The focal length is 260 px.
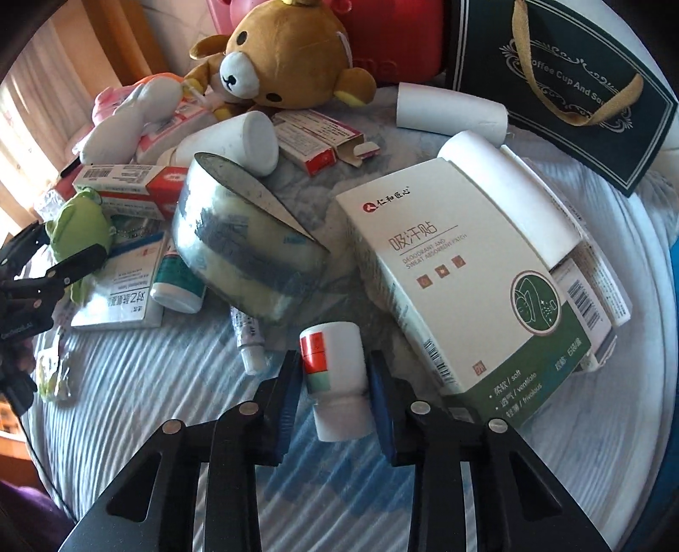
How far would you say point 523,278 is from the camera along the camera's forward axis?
0.321ft

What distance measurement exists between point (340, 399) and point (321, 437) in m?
0.021

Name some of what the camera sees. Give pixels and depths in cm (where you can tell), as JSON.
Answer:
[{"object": "green-and-white patch box", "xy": [471, 288], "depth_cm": 10.0}, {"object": "brown bear", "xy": [284, 55]}, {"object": "tape roll", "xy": [251, 246], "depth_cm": 10.5}, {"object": "small white bottle", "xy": [335, 383], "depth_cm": 10.2}, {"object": "teal-labelled pill bottle", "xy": [177, 285], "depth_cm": 12.7}, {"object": "dark gift bag", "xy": [564, 85]}]

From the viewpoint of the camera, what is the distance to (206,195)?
0.102m

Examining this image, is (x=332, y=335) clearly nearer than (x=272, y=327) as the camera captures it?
Yes

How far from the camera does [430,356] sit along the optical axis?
0.103 m

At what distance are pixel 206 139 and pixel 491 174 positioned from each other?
189mm

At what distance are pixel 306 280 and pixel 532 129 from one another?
0.973 ft

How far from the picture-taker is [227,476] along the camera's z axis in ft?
0.162

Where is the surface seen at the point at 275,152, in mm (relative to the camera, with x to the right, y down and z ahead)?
(-45, -105, 178)

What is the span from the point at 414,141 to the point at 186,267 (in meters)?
0.201

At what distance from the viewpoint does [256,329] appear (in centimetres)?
13.1

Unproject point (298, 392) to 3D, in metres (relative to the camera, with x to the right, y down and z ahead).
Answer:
(-0.015, 0.042, 0.101)

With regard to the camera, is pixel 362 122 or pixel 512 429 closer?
pixel 512 429

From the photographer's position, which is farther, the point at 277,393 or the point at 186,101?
the point at 186,101

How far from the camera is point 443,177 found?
127mm

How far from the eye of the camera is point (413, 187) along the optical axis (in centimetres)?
12.6

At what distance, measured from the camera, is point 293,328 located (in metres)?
0.139
